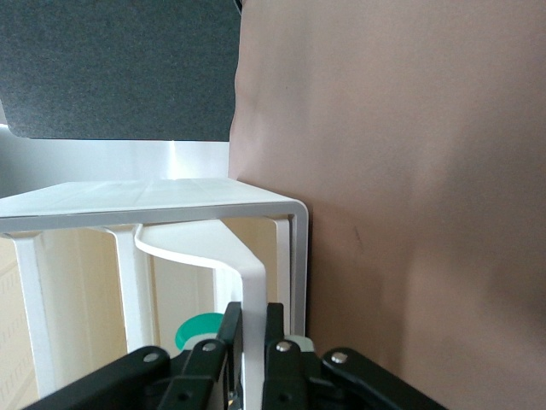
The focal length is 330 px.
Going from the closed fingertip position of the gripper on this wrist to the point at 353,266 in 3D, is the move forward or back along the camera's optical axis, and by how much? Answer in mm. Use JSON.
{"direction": "forward", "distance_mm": 70}

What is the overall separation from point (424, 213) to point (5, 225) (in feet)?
0.88

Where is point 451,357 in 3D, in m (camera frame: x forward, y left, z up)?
(0.151, -0.081, -0.068)

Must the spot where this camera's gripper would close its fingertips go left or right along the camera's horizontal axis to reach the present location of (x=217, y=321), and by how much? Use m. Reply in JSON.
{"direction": "left", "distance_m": 0.032}

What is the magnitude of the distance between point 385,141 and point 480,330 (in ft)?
0.36

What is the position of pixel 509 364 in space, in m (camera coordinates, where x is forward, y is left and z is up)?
(0.124, -0.089, -0.059)

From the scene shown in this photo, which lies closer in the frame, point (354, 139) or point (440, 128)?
point (440, 128)

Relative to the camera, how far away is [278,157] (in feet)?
1.28

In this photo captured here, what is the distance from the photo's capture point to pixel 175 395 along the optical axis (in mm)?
86

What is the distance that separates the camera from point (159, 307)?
1.011 ft

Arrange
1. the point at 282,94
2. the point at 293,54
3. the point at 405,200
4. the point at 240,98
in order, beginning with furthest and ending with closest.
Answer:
the point at 240,98, the point at 282,94, the point at 293,54, the point at 405,200

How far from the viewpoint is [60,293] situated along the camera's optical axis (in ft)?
0.91

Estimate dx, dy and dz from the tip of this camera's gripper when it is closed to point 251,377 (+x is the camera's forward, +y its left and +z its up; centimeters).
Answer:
(-1.1, 0.1, -1.6)

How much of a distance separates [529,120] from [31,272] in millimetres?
305

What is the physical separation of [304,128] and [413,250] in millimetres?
174

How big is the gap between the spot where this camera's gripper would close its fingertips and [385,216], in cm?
10.0

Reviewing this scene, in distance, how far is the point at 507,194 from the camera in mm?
123

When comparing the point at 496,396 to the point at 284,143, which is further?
the point at 284,143

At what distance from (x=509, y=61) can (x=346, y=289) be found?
0.17 metres

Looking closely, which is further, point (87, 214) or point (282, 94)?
point (282, 94)

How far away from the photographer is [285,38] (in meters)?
0.36

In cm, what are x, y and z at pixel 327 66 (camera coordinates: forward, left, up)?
(26.2, -4.1, 11.3)

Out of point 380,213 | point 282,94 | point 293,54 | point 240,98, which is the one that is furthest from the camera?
point 240,98

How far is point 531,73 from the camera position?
0.11m

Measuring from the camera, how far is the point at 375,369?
4.10 inches

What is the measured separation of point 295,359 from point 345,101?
18.5 centimetres

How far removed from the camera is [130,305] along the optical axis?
0.26 m
